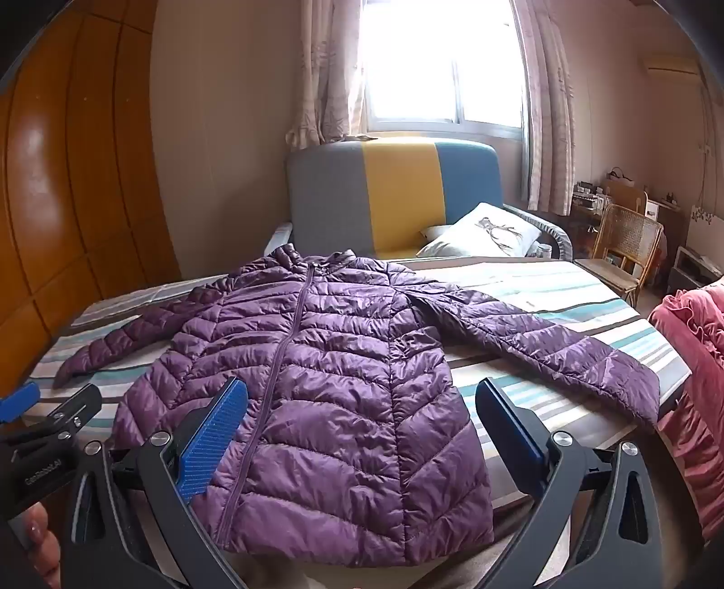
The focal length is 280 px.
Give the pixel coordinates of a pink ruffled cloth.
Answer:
(693, 385)

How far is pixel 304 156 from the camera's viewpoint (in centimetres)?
111.0

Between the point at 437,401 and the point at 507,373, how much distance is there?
0.114 meters

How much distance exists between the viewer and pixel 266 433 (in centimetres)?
19.2

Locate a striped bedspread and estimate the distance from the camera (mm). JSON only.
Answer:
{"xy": [566, 290], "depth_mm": 478}

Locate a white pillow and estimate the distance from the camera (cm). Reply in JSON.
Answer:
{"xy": [489, 231], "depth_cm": 91.5}

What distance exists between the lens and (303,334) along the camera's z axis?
0.317m

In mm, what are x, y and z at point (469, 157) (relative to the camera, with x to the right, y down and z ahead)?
(546, -721, 1196)

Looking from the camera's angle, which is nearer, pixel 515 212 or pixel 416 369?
pixel 416 369

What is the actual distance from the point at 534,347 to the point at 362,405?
219mm

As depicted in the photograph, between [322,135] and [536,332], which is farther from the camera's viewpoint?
[322,135]

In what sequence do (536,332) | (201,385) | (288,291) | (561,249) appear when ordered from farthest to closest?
(561,249) > (288,291) > (536,332) > (201,385)

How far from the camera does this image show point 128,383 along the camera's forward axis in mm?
252

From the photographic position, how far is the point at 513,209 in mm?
1295

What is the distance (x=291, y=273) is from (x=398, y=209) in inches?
34.39

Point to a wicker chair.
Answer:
[625, 249]

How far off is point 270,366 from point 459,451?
0.188m

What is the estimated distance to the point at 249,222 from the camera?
4.752 feet

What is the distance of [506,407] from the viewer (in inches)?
3.45

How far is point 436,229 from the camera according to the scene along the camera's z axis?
1195mm

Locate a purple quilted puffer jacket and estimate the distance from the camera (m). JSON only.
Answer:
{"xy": [326, 385], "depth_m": 0.238}

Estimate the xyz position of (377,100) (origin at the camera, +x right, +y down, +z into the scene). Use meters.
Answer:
(0.093, -1.126, 1.270)
